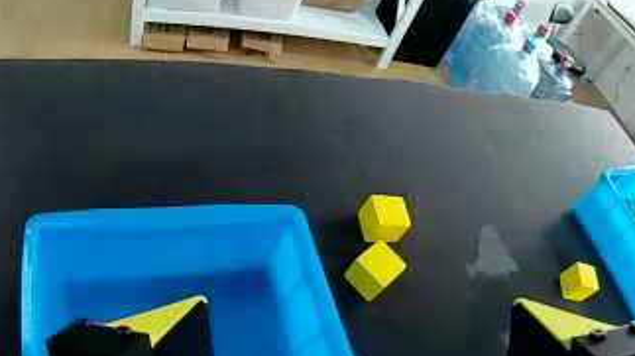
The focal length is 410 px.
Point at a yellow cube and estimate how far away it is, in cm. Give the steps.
Position in the image: (376, 264)
Edges: (355, 289), (394, 250)
Size in the image = √((394 - 355)² + (289 - 250)²) = 55 px
True size ≈ 4.2 cm
Depth = focal length · true size / size in the image = 410 · 4.2 / 55 = 31.3 cm
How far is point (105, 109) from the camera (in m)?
0.32
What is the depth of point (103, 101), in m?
0.33
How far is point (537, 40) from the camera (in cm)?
184.8
